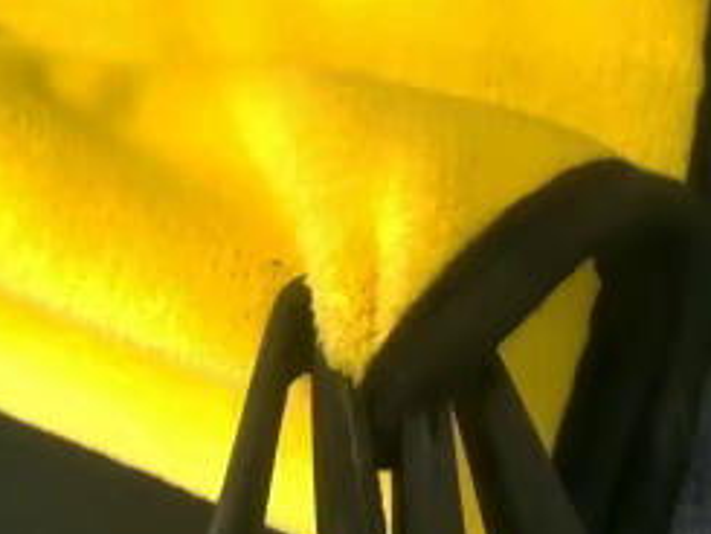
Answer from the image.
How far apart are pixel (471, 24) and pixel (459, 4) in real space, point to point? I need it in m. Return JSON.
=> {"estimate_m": 0.004}
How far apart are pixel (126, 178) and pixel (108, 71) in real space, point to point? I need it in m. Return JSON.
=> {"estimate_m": 0.026}
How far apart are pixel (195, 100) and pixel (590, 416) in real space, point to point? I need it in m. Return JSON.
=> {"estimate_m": 0.084}
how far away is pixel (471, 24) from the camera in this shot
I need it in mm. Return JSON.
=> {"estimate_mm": 159}
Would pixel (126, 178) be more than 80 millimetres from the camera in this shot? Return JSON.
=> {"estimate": true}
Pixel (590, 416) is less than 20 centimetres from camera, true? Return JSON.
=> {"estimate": true}
